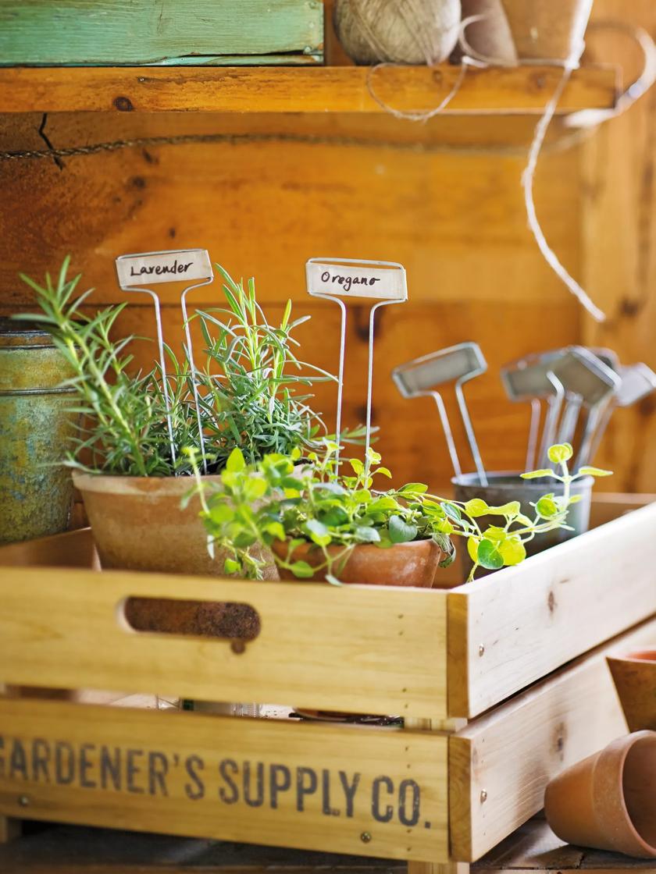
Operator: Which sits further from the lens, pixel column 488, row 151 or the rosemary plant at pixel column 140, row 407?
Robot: pixel column 488, row 151
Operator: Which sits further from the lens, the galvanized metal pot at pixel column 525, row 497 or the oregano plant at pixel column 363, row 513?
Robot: the galvanized metal pot
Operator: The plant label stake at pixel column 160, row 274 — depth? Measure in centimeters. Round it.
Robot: approx. 125 cm
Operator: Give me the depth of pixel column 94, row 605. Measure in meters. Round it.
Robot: approx. 1.16 m
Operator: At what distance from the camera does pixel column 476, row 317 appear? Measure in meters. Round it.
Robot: approx. 1.69 m
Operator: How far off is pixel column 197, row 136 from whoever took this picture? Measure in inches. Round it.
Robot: approx. 63 in
